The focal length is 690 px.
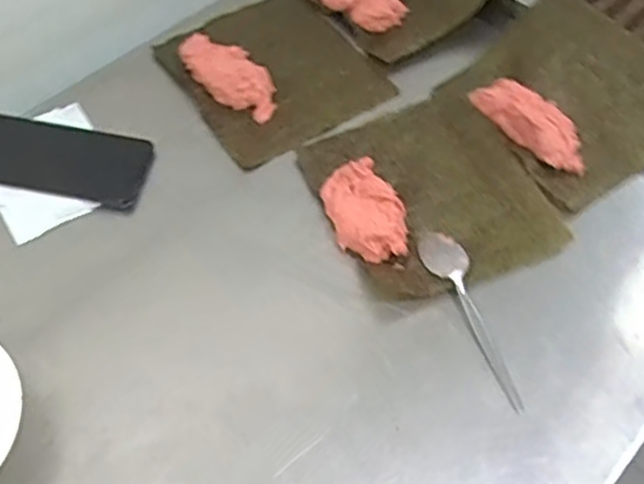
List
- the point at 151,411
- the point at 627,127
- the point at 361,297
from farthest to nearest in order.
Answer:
the point at 627,127 > the point at 361,297 > the point at 151,411

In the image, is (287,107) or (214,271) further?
(287,107)

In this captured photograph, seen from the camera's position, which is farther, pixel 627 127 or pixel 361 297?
pixel 627 127

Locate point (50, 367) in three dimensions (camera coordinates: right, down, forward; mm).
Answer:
(-207, 96, 525)

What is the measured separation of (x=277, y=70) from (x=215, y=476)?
41.5cm

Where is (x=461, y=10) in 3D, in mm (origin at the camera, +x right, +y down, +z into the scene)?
(152, -253, 753)

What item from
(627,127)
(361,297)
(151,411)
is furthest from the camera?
(627,127)

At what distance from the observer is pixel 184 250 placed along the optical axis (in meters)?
0.586

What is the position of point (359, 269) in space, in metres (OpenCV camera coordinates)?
(0.032, 0.023, 0.587)

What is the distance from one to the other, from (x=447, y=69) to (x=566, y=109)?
126 mm

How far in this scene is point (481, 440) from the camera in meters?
0.514

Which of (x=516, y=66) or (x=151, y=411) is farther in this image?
(x=516, y=66)

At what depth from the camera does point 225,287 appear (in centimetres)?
57.0

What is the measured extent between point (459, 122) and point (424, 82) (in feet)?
0.209

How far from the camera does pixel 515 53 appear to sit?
2.332ft

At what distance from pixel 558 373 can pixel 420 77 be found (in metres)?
0.332

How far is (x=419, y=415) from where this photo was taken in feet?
1.710

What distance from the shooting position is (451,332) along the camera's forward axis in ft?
1.825

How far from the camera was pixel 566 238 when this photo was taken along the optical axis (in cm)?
60.8

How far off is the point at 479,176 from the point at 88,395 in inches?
15.21

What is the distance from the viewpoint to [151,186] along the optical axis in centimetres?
62.5

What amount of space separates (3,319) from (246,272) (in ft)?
0.640

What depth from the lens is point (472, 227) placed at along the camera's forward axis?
0.611m
